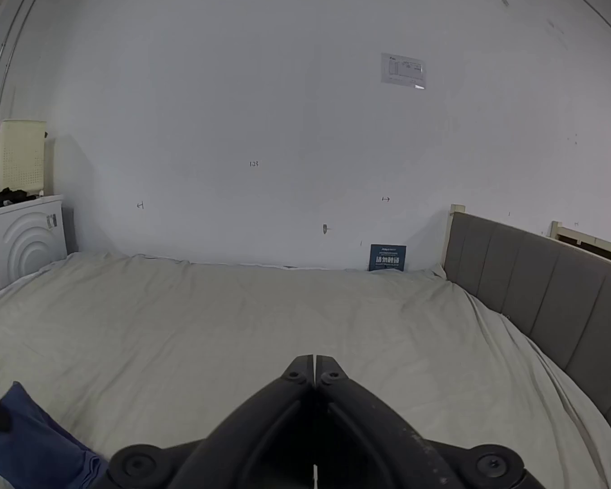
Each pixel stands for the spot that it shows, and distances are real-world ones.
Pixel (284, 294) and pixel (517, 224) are 131 centimeters apart.
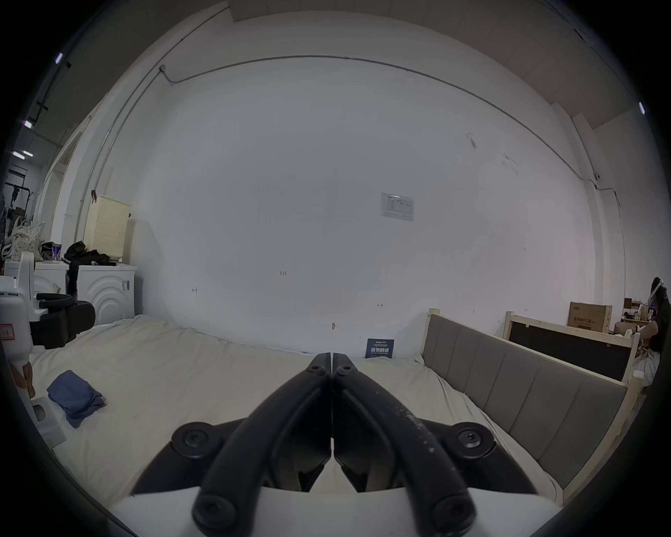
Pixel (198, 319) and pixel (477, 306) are 200 centimeters apart.
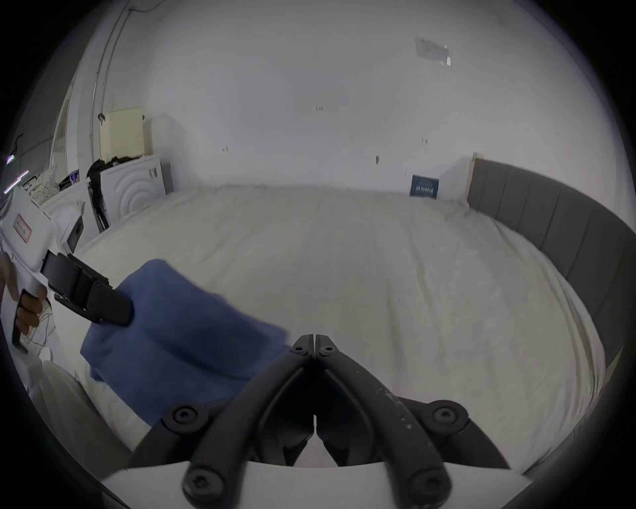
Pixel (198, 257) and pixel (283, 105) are 100 centimeters apart.
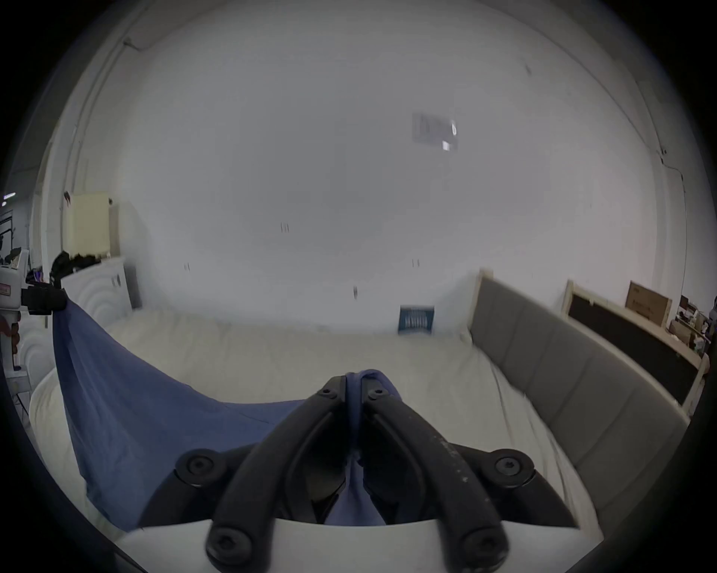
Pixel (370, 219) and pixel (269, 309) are 66 centimeters apart.
